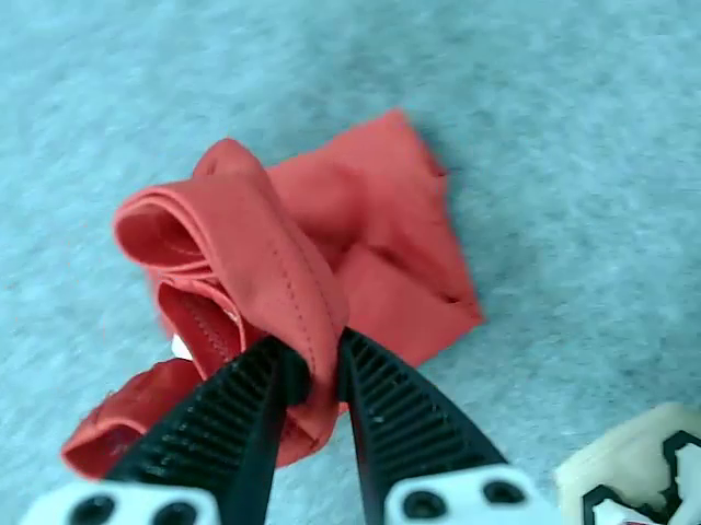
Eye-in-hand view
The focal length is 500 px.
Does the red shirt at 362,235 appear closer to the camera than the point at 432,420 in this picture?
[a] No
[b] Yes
[a]
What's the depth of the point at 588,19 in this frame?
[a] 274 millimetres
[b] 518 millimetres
[a]
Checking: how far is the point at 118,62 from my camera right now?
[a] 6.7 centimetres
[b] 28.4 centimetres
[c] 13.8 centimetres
[b]
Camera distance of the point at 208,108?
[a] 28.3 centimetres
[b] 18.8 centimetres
[a]
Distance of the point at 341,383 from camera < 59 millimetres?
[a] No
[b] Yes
[a]
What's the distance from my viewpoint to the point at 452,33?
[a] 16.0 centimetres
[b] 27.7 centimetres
[b]
